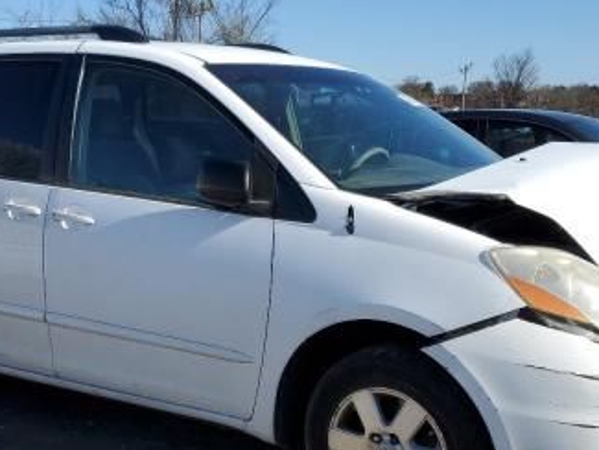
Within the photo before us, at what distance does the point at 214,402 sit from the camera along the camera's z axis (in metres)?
3.90

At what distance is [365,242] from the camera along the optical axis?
3.51 meters

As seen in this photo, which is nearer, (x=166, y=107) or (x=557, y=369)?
(x=557, y=369)

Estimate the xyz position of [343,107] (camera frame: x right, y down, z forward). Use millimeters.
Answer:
(193, -509, 4400)

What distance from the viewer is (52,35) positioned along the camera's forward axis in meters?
4.93

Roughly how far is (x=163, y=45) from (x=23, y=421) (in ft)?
6.49

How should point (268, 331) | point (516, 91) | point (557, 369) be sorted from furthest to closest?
point (516, 91)
point (268, 331)
point (557, 369)

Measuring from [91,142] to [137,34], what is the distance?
674 millimetres

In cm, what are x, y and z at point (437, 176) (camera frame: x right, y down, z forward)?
(57, -20, 415)

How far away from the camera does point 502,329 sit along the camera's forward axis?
10.5 ft

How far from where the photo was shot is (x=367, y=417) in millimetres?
3495

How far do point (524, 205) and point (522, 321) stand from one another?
1.43 feet

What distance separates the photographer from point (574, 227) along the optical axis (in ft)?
11.3

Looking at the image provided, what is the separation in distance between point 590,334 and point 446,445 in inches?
23.6

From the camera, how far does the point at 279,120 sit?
158 inches

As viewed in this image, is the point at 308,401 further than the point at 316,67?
No

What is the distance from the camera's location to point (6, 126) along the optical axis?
467cm

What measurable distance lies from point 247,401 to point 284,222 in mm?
709

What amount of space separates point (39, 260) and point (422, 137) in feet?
5.88

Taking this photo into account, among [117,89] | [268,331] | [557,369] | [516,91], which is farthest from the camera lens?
[516,91]

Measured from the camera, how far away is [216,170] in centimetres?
374

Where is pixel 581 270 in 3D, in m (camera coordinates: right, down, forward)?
(0.94, 0.15, 3.34)

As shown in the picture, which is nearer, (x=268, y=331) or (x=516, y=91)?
(x=268, y=331)
